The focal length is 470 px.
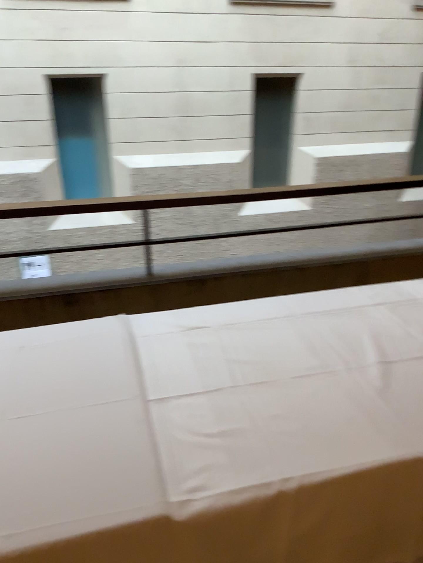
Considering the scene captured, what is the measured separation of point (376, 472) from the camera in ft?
3.43

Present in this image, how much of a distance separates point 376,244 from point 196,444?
2263 millimetres

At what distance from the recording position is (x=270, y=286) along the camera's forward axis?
2.70 meters

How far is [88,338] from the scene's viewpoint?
1.51 meters

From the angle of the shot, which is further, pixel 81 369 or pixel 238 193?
pixel 238 193

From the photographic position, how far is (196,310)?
1692 mm

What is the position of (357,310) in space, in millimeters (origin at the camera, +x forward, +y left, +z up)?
(1683, -528, -126)

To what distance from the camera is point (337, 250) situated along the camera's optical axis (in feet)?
9.64

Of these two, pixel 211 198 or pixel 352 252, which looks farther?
pixel 352 252

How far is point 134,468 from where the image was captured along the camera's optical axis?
101 centimetres

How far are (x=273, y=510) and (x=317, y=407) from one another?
30 centimetres

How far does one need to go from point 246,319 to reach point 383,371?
1.60 feet

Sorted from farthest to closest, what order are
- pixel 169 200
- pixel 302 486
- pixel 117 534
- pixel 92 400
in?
pixel 169 200
pixel 92 400
pixel 302 486
pixel 117 534

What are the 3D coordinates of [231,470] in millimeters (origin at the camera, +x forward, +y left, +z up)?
(1004, -45, -421)

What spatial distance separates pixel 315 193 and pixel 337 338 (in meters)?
1.38

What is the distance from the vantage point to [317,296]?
176 centimetres

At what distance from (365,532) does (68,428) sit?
748 millimetres

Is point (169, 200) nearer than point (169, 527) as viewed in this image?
No

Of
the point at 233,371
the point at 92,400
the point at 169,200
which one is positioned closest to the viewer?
the point at 92,400

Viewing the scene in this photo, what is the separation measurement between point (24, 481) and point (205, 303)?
1640 mm

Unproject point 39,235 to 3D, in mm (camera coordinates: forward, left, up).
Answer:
(2369, 868, 203)

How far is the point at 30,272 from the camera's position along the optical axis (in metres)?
2.42

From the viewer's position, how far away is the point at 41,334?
1.55 m
